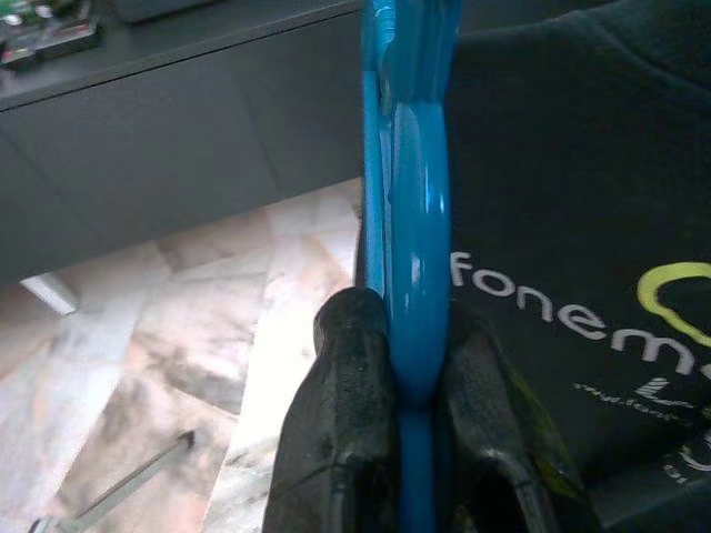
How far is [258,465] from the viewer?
822 millimetres

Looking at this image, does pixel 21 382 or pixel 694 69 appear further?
pixel 21 382

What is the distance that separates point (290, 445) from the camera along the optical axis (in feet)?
0.200

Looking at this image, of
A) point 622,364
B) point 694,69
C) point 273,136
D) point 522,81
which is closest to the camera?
point 694,69

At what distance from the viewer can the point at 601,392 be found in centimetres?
28.8

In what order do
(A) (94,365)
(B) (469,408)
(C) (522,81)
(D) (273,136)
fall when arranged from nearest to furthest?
1. (B) (469,408)
2. (C) (522,81)
3. (D) (273,136)
4. (A) (94,365)

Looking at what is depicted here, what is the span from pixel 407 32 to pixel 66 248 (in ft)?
3.329

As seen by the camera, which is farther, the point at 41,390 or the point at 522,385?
the point at 41,390

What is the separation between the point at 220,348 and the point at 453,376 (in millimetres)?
991

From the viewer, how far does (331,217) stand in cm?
119.0

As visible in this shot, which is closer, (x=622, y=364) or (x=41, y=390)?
(x=622, y=364)

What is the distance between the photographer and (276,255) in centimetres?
113.7

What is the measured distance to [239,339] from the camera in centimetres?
99.9

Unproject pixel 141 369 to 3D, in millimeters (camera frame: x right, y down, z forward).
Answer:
(-476, 225, 993)

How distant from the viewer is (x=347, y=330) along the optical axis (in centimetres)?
7.3

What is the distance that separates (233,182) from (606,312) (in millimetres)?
765

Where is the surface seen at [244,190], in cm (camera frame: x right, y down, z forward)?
(-22.5, -15.1, 89.9)

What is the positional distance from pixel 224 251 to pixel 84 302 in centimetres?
37.3

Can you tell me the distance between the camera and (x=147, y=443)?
2.899ft

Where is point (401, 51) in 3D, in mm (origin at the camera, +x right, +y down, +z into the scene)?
(7, -33, 70)

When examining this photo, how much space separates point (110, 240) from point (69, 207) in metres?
0.100

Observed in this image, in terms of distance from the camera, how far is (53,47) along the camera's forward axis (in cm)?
75.4
